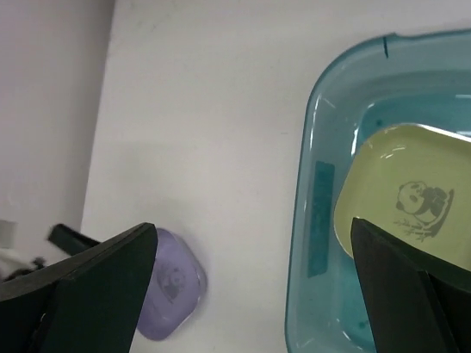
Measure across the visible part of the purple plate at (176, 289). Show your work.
Real size ~ 13.7 cm
Opposite edges: (165, 338), (184, 242)
Size in the image = sqrt((184 - 165)**2 + (338 - 242)**2) = 98 px
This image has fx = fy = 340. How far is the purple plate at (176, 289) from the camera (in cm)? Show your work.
Depth = focal length * real size / size in the image = 340 * 13.7 / 98 = 47.5 cm
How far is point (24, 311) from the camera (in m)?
0.068
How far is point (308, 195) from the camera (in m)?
0.351
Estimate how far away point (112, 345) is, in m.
0.106
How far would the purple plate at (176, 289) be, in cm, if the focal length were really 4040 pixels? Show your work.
Depth = focal length * real size / size in the image = 4040 * 13.7 / 98 = 564.8 cm
